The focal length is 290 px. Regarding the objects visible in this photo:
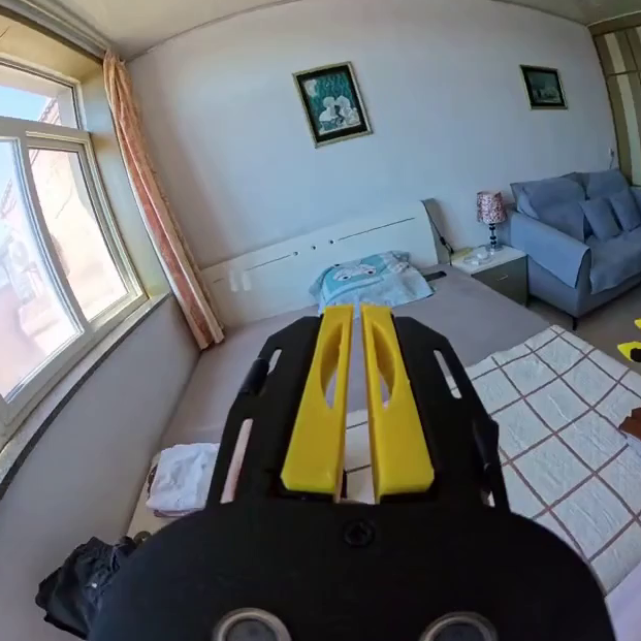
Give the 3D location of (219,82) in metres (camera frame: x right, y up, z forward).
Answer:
(-0.906, 1.992, 1.884)

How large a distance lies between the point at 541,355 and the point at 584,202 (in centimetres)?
244.3

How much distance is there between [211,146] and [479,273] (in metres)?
2.478

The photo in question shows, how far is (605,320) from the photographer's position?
1.664 meters

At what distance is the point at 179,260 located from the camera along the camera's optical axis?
200.6 cm

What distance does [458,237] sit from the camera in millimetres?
2462

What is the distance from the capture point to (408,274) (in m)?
2.083

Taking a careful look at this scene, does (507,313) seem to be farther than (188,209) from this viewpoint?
No

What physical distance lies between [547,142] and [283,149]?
2764 millimetres

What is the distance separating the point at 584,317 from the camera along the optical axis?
70.45 inches

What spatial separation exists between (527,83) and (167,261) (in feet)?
12.666

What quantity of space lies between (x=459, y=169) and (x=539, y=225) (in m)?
0.879

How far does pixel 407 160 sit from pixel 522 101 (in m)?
1.573

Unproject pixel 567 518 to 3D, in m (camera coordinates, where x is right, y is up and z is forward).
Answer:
(0.628, -0.532, 0.476)

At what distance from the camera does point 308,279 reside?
2.450m

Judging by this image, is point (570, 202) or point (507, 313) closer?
point (507, 313)

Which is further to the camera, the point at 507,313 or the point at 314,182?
the point at 314,182

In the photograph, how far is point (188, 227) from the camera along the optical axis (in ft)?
7.580

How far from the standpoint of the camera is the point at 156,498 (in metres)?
0.822

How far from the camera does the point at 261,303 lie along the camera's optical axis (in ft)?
8.223

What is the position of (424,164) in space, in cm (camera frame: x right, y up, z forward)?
(90.0, 137.1, 223.1)
